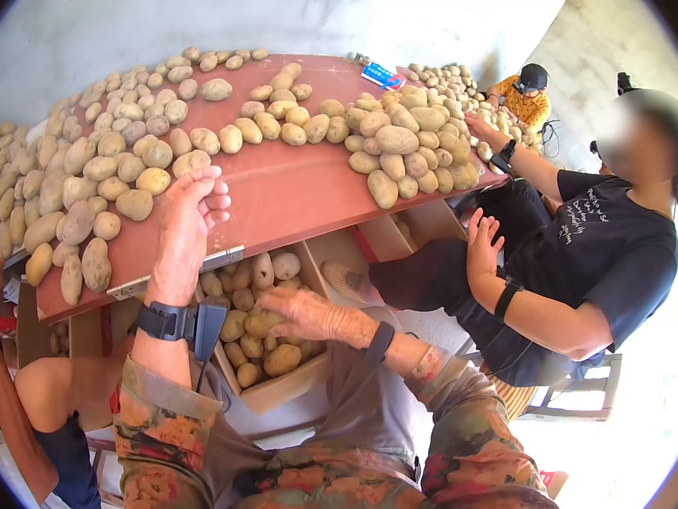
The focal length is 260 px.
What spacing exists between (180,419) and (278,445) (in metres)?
0.524

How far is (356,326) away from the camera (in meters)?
0.346

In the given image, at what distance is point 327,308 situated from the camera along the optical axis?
367mm

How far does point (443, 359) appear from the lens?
1.014 ft

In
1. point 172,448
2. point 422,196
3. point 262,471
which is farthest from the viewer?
point 422,196

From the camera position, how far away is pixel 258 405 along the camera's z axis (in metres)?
0.496

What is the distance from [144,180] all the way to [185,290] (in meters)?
0.290

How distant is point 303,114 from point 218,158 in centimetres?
22.2

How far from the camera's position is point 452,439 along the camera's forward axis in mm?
229

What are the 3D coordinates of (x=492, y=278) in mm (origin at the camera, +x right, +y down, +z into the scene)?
(272, 44, 403)

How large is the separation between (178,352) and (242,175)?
368mm

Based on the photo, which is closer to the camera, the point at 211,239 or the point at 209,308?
the point at 209,308

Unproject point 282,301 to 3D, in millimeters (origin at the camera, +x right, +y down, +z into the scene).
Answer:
(-80, 67, 364)

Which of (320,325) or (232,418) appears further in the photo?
(232,418)

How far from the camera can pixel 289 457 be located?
307 mm

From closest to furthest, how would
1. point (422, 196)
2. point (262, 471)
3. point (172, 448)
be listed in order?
point (172, 448) < point (262, 471) < point (422, 196)

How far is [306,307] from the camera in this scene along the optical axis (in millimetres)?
357

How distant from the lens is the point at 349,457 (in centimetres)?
31.9

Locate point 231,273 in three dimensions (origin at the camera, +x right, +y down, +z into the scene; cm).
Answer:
(-26.2, 4.8, 59.9)

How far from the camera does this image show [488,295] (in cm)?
40.1

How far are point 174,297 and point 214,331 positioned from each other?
0.186 feet

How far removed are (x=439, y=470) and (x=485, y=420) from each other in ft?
0.248

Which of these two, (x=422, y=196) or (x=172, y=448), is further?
(x=422, y=196)
